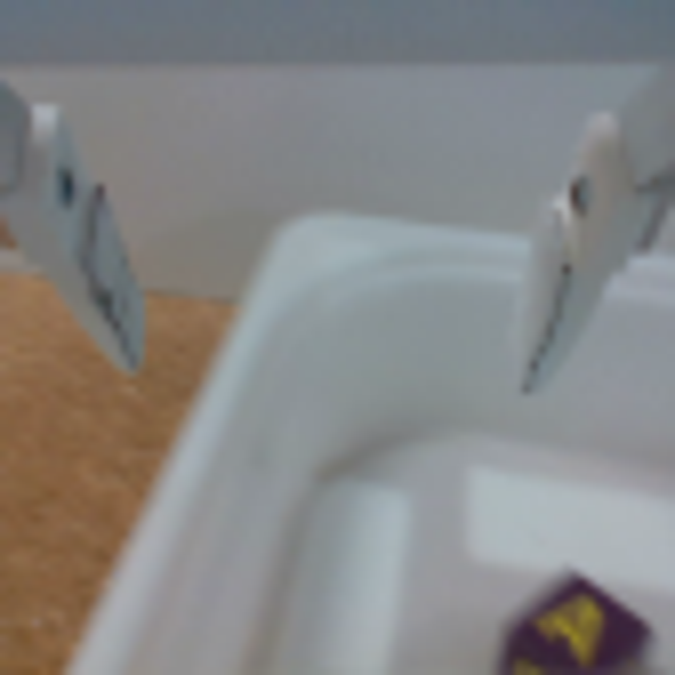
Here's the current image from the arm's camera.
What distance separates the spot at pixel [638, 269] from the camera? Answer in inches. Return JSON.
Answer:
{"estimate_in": 13.5}
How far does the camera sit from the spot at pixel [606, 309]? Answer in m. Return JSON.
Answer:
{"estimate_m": 0.345}
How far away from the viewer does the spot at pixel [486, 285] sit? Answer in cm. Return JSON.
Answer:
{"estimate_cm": 34.4}
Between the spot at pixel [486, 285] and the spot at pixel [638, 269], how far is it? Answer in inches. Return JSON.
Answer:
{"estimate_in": 2.4}
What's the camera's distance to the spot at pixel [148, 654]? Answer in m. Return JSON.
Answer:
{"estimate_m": 0.219}
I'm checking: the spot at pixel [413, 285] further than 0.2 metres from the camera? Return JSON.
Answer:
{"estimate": true}
